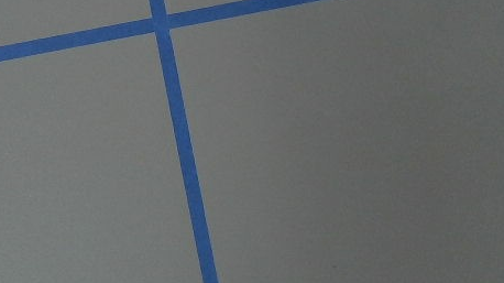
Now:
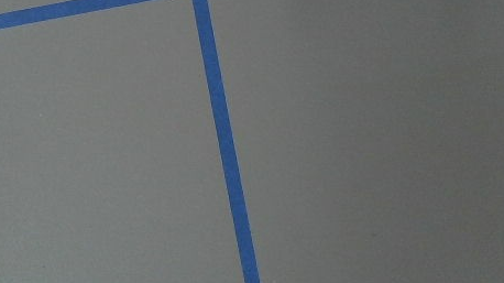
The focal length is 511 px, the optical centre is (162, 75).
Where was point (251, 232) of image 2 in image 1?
[216, 266]
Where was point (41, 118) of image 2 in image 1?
[7, 156]
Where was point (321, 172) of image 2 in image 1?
[283, 206]
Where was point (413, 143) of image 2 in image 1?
[371, 177]
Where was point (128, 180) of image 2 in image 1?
[94, 216]
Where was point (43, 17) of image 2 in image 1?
[9, 55]
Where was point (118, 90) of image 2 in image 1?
[83, 128]
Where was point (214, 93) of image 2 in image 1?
[178, 129]
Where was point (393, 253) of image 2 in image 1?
out of view
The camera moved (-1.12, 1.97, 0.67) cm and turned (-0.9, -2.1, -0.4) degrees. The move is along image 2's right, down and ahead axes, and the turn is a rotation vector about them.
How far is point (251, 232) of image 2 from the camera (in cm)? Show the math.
In image 1: (216, 266)
Lens distortion: small
Without the rotation = (216, 266) rotated by (0.9, 2.1, 0.4) degrees = (233, 258)
Parallax in y = 258 - 232 = 26 px
Pixels from centre = 258 - 75 = 183 px
Depth = (focal length * move down - pixels from centre * move ahead) / parallax = (511 * 1.97 - 183 * 0.67) / 26 = (1006.67 - 122.61) / 26 = 884.06 / 26 = 34.0 cm
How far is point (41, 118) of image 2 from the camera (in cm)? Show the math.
In image 1: (7, 156)
Lens distortion: small
Without the rotation = (7, 156) rotated by (0.9, 2.1, 0.4) degrees = (27, 146)
Parallax in y = 146 - 118 = 28 px
Pixels from centre = 146 - 75 = 71 px
Depth = (focal length * move down - pixels from centre * move ahead) / parallax = (511 * 1.97 - 71 * 0.67) / 28 = (1006.67 - 47.57) / 28 = 959.1 / 28 = 34.3 cm
